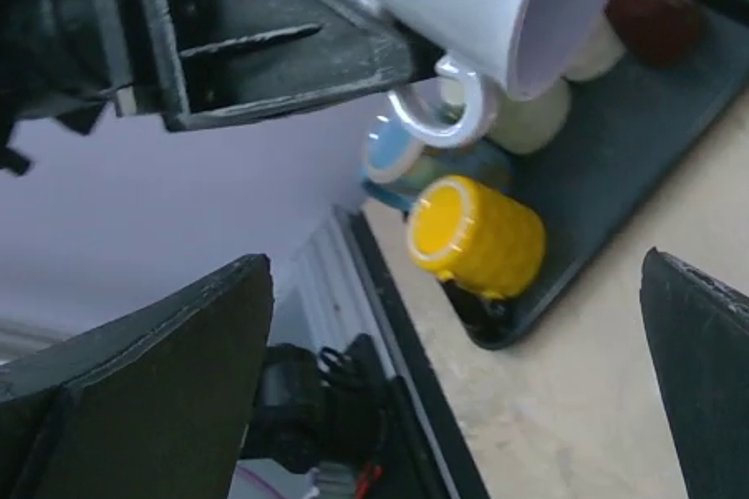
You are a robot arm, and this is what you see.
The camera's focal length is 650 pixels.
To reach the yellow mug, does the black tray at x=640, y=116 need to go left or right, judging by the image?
left
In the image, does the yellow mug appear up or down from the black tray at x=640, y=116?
down
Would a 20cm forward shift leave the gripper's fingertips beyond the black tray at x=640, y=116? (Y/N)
N
